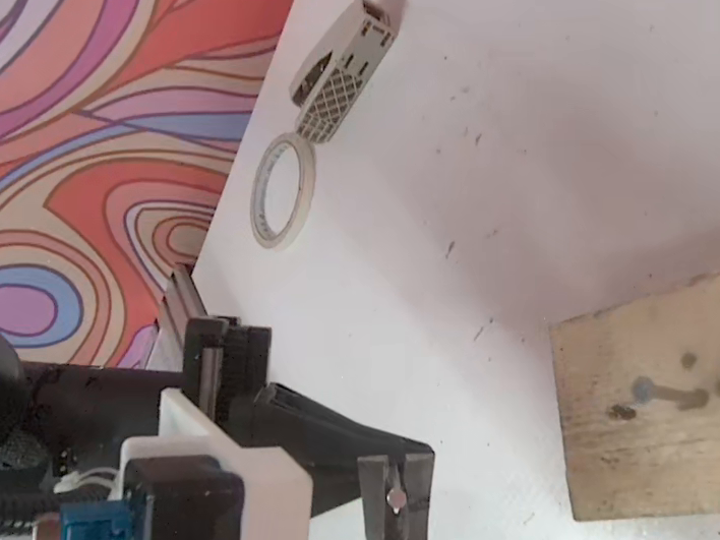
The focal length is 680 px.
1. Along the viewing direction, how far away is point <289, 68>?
Its depth is about 64.5 cm.
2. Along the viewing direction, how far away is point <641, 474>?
Its depth is about 25.5 cm.
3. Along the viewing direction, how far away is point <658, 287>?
Its depth is about 30.5 cm.
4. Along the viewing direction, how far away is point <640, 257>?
Its depth is about 31.6 cm.
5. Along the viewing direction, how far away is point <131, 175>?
Its depth is about 69.2 cm.
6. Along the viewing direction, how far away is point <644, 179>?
Its depth is about 32.1 cm.
